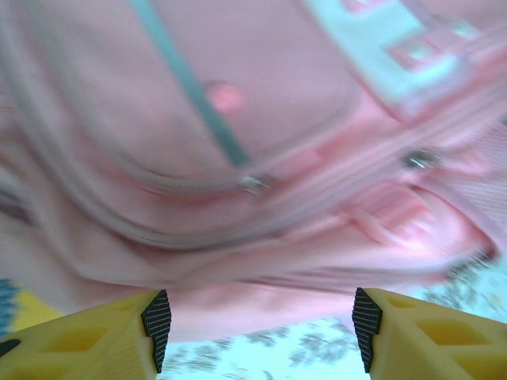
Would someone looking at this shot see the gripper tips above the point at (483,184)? no
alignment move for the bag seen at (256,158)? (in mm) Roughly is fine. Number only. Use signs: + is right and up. -2, 18
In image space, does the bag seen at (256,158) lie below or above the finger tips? above
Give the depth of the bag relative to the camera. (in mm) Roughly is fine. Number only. 156
